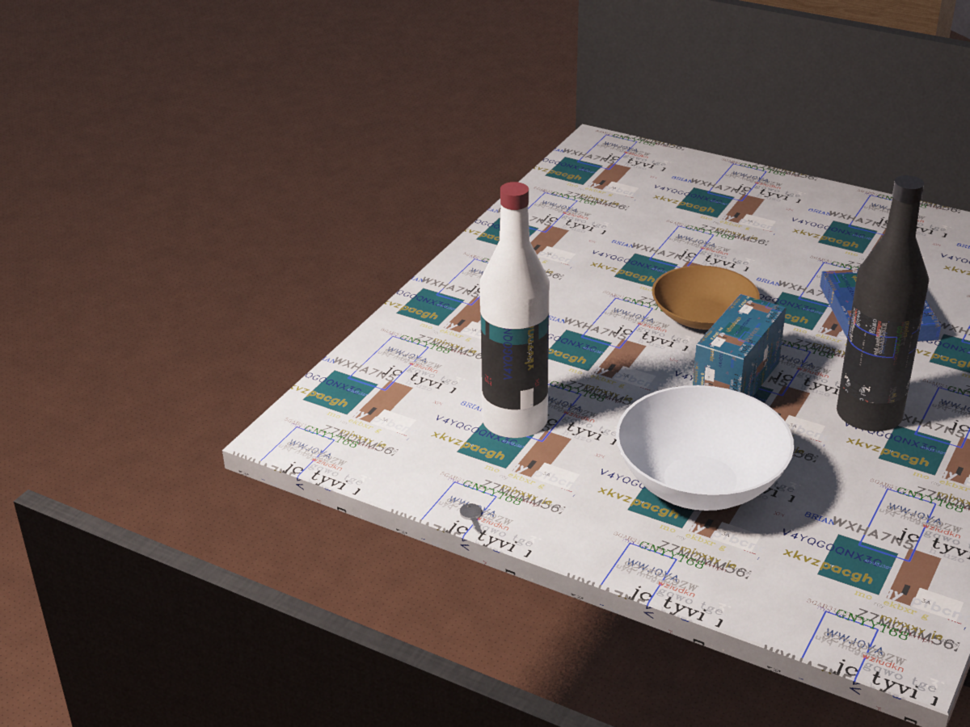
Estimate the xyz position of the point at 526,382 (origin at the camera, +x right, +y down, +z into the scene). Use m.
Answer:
(0.046, 0.021, 1.637)

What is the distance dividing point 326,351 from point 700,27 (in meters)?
1.502

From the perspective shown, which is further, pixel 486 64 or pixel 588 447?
pixel 486 64

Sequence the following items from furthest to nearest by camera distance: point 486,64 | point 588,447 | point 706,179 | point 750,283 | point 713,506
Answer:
point 486,64, point 706,179, point 750,283, point 588,447, point 713,506

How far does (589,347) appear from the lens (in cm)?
182.5

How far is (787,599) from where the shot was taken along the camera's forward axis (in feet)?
4.796

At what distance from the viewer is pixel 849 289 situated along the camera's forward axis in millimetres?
1881

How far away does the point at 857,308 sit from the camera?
1.616m

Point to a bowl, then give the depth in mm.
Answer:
(700,293), 1912 mm

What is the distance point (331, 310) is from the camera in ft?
11.626

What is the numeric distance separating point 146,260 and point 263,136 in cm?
72.7

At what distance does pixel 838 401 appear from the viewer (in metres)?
1.703

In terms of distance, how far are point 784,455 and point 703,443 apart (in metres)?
0.109

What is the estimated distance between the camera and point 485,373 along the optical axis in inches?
65.05

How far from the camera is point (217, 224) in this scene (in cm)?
389.2

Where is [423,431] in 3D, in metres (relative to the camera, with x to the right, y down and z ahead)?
(-0.070, 0.079, 1.691)

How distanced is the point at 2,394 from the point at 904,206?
2.323 m

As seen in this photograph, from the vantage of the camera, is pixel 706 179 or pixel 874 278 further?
pixel 706 179
